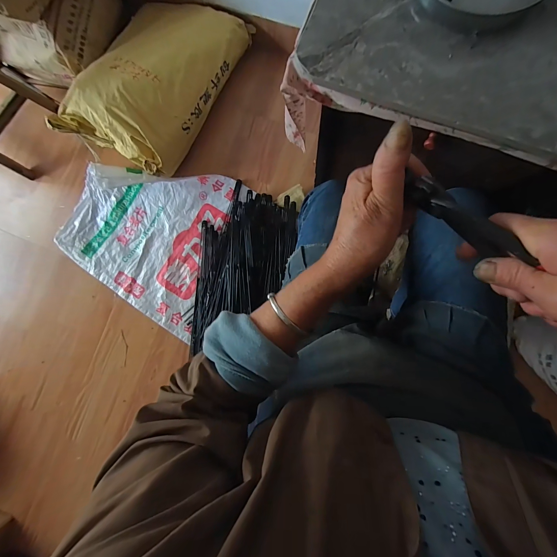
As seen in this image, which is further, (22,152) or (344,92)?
(22,152)

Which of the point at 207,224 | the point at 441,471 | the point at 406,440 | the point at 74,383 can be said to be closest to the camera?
the point at 441,471

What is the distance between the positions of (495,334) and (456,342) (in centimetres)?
5.3

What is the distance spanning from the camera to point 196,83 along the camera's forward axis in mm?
975

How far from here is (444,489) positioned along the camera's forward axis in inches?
7.23

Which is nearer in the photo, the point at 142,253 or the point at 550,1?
the point at 550,1

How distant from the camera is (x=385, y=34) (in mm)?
275

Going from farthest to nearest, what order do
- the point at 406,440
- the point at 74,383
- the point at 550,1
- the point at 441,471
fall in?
the point at 74,383, the point at 550,1, the point at 406,440, the point at 441,471

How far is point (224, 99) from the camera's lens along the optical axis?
1105 millimetres

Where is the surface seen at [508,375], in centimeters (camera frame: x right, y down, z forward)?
(32.0, 13.3, 38.5)

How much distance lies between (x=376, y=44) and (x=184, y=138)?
917mm

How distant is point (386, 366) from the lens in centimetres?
33.2

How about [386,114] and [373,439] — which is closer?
[373,439]

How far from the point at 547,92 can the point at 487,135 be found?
0.234ft

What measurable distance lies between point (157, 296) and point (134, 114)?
654 mm

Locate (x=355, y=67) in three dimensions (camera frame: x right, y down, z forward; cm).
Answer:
(8.2, -22.6, 28.0)

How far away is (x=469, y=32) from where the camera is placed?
264 mm

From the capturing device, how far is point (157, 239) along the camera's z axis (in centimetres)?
112.6

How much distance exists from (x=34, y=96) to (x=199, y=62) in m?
0.678

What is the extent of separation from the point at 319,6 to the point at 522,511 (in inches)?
17.91

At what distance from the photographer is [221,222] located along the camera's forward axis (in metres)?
1.082

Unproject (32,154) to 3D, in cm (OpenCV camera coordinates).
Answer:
(-107.5, -54.9, 120.4)

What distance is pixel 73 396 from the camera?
1.229m
